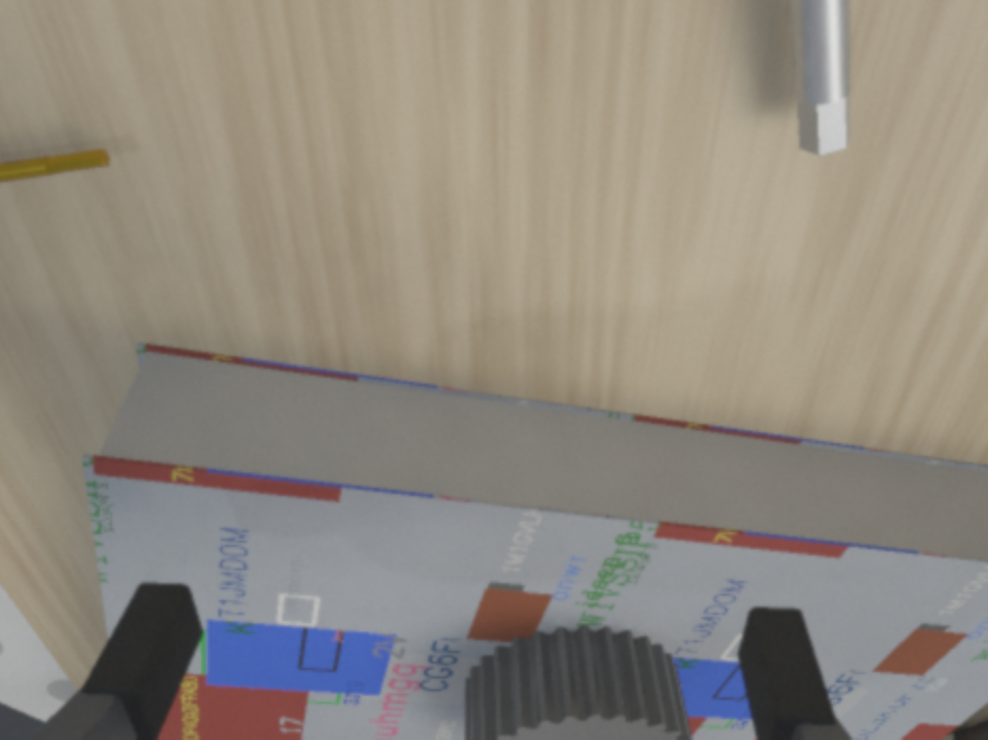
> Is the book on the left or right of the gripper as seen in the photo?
right
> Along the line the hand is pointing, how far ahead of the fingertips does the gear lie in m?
0.022m
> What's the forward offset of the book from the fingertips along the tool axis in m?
0.031m
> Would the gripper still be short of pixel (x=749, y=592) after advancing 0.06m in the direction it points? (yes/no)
no
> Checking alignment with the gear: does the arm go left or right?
right
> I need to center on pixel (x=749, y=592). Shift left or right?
right
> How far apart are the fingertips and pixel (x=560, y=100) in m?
0.094m
